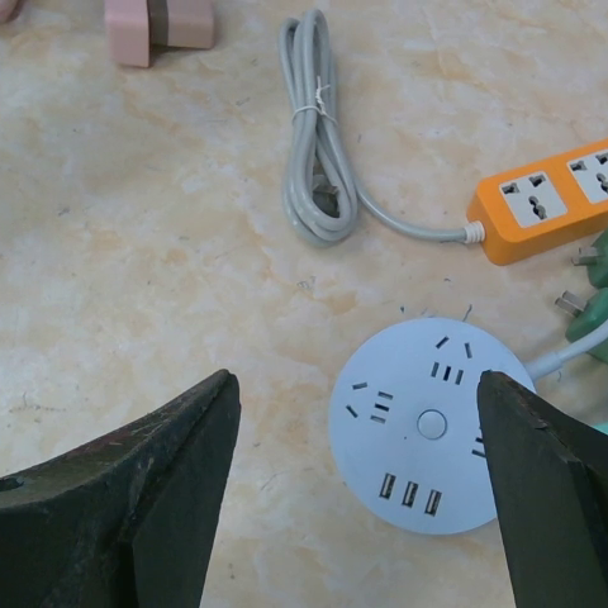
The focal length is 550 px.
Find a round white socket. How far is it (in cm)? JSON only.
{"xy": [404, 427], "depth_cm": 27.7}
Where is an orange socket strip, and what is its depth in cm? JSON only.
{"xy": [552, 202], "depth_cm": 33.9}
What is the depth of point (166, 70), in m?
0.407
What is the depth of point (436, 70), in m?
0.415
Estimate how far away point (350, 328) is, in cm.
33.8
